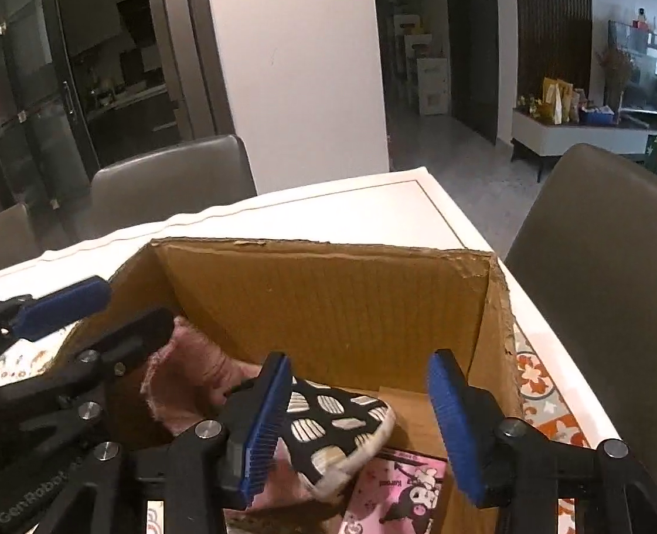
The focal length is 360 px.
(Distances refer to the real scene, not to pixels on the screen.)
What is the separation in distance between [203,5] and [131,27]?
251.1 centimetres

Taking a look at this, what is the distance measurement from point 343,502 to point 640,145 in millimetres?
2871

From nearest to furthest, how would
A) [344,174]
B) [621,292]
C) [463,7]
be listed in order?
[621,292] < [344,174] < [463,7]

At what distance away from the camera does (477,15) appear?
2198 millimetres

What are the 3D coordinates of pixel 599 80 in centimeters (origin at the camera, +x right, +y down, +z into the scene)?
(193.3, -137.0, 181.4)

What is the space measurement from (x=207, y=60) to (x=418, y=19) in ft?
9.767

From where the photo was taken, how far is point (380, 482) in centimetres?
19.1

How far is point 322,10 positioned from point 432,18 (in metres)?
2.565

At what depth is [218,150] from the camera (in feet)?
1.977

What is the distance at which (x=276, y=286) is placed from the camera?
0.225 meters

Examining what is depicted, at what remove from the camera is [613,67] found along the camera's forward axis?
165.5cm

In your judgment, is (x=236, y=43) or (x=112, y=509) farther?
(x=236, y=43)

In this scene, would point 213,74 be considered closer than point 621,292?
No

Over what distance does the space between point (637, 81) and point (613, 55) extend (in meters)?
0.403

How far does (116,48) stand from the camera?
2.639 m

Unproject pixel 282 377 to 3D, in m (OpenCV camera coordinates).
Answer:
(-0.015, 0.034, 0.109)

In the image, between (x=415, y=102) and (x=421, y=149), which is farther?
(x=415, y=102)

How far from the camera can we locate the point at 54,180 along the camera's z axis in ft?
5.206

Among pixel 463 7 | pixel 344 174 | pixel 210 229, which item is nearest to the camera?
pixel 210 229

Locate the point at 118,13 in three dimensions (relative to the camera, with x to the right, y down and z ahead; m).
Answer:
(-2.081, -2.384, 2.381)

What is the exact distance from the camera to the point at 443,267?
0.598ft

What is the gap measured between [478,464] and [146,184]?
704 millimetres

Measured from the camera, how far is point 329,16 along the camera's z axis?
41.96 inches
